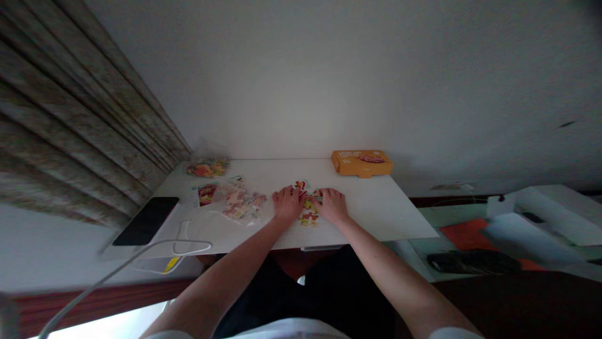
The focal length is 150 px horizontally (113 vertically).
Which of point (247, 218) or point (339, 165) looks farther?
point (339, 165)

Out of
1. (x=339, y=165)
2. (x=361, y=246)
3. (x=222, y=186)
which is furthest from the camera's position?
(x=339, y=165)

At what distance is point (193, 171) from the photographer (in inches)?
22.64

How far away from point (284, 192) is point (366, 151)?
1.526ft

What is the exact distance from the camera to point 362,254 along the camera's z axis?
333 mm

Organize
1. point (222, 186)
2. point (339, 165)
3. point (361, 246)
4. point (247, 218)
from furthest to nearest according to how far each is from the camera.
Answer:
1. point (339, 165)
2. point (222, 186)
3. point (247, 218)
4. point (361, 246)

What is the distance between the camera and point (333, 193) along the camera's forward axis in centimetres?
48.3

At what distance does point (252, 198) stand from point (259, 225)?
0.415ft

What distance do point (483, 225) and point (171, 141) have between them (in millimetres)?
1245

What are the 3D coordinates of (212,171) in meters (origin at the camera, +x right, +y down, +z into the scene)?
(-0.334, 0.006, 0.568)

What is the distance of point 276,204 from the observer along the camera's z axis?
17.95 inches

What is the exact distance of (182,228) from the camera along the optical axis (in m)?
0.387

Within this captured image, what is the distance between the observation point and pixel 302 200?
492 mm

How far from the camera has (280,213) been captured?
41.6 centimetres

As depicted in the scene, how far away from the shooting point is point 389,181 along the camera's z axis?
59.0 cm

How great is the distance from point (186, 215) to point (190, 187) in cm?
15.1

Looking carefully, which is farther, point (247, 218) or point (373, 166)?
point (373, 166)

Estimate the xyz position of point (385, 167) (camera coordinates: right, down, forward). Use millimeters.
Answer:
(357, -12, 603)

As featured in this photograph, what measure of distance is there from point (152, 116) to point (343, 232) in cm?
71.0

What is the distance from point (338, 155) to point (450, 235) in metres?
0.693

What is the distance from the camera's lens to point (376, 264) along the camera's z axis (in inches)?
12.10

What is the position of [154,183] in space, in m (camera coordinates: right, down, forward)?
(-0.511, 0.064, 0.518)
